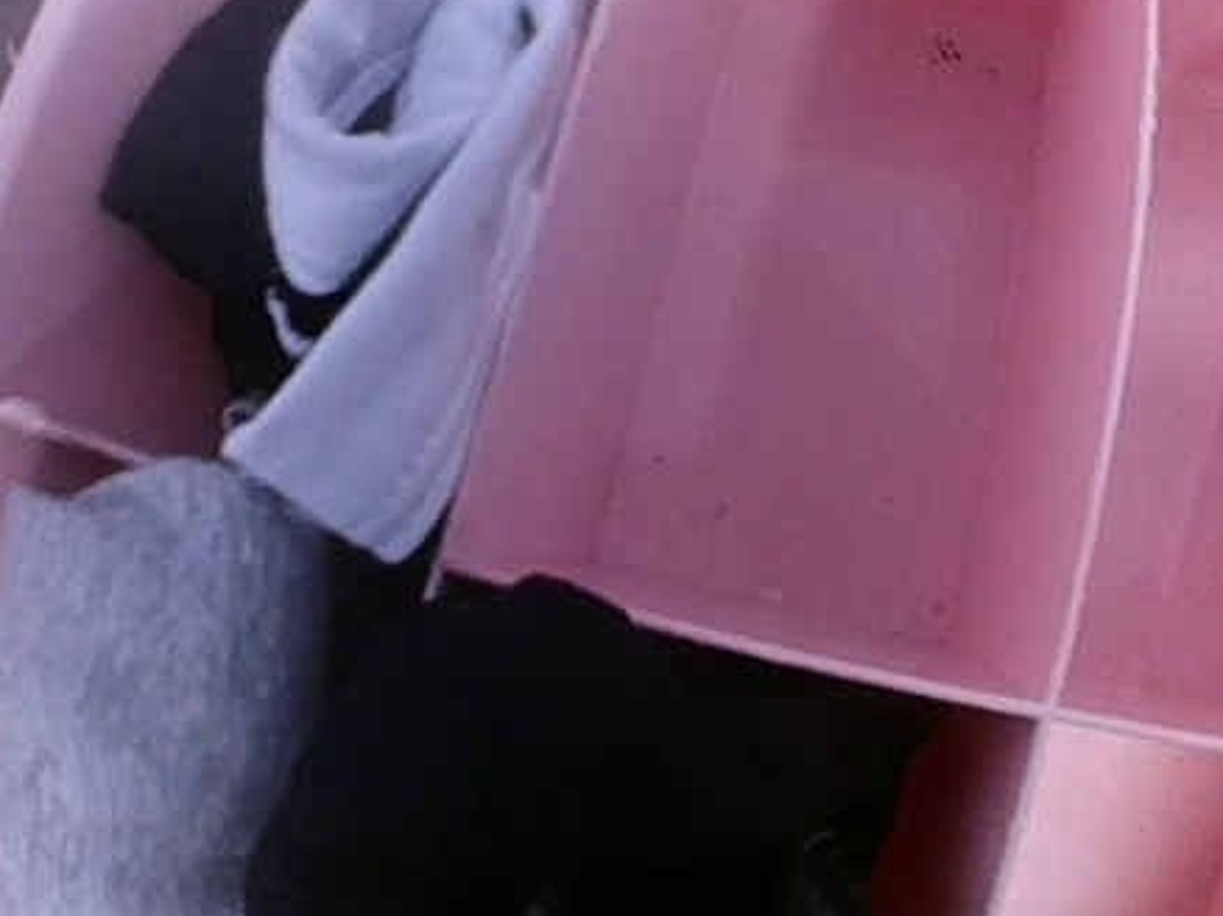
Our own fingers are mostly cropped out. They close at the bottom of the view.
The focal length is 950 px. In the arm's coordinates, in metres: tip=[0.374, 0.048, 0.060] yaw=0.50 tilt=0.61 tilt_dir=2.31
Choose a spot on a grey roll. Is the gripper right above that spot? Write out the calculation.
Grey roll: pixel (135, 724)
Where the gripper would land: (725, 782)
Offset right in the image ≈ -0.048 m
Offset up in the image ≈ 0.018 m
Image right, in the arm's axes = (cos(yaw), sin(yaw)) = (cos(0.50), sin(0.50)) = (0.878, 0.479)
Image up, in the arm's axes = (-sin(yaw), cos(yaw)) = (-0.479, 0.878)
Move = offset right · image right + offset up · image up = -0.048 · (0.878, 0.479) + 0.018 · (-0.479, 0.878) = (-0.051, -0.007) m
New position = tip + move = (0.374, 0.048) + (-0.051, -0.007) = (0.323, 0.041) m
Length of the move = √((-0.051)² + (-0.007)²) = 0.051 m
Lined up (within 0.02 m)? 0.051 ≥ 0.02, so no
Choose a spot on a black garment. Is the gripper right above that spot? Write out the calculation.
Black garment: pixel (593, 791)
Where the gripper would land: (725, 782)
Offset right in the image ≈ -0.002 m
Offset up in the image ≈ 0.017 m
Image right, in the arm's axes = (cos(yaw), sin(yaw)) = (cos(0.50), sin(0.50)) = (0.878, 0.479)
Image up, in the arm's axes = (-sin(yaw), cos(yaw)) = (-0.479, 0.878)
Move = offset right · image right + offset up · image up = -0.002 · (0.878, 0.479) + 0.017 · (-0.479, 0.878) = (-0.010, 0.014) m
New position = tip + move = (0.374, 0.048) + (-0.010, 0.014) = (0.364, 0.062) m
Length of the move = √((-0.010)² + 0.014²) = 0.017 m
Lined up (within 0.02 m)? 0.017 < 0.02, so yes
